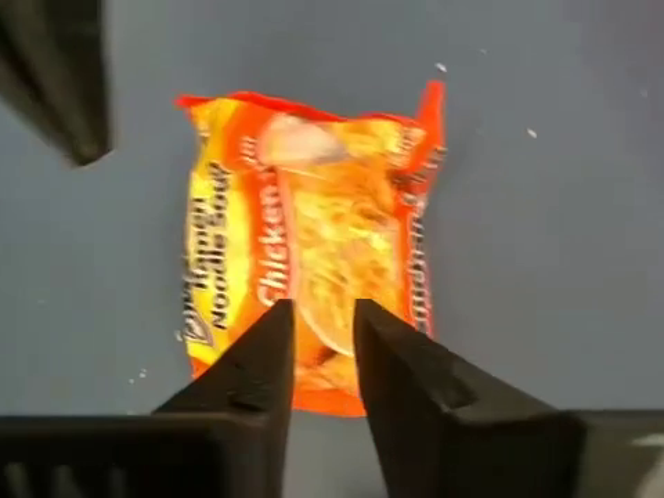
> How far does the camera sit from the spot at (354, 94) in millimeters?
201
> Roughly how far is the spot at (354, 94) from the spot at (508, 132) in the actual scene in millimeters?
66
> Are the camera and the spot at (508, 132) separated by more than 300 mm?
no
> What's the extra depth of the spot at (168, 24) beyond the spot at (562, 127) in millimeters?
59
> At what distance from the camera does the spot at (656, 150) appear in millimeters?
166
